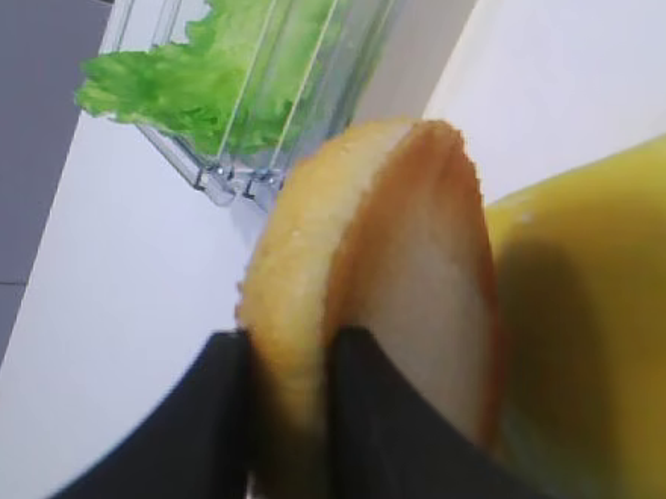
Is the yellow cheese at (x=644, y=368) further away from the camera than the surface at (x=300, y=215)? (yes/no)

yes

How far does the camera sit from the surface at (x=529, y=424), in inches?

6.6 in

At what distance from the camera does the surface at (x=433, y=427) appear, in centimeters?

8.7 cm

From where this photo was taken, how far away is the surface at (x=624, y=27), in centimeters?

22.6 cm

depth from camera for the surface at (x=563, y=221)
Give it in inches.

6.5 in

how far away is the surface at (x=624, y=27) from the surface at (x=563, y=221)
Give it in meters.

0.091 m

